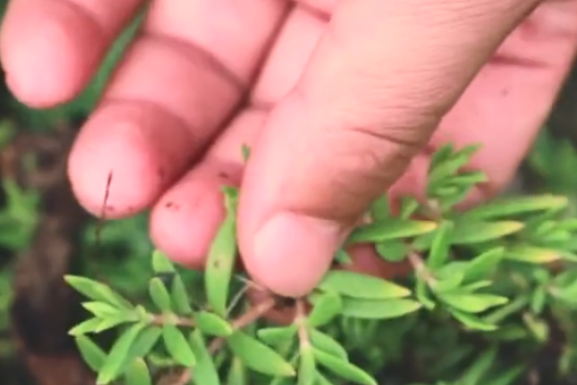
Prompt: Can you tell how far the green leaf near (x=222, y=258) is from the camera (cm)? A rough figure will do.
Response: 27 cm.

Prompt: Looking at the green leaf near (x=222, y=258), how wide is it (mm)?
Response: 4 mm.

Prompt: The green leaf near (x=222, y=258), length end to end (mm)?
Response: 20 mm.

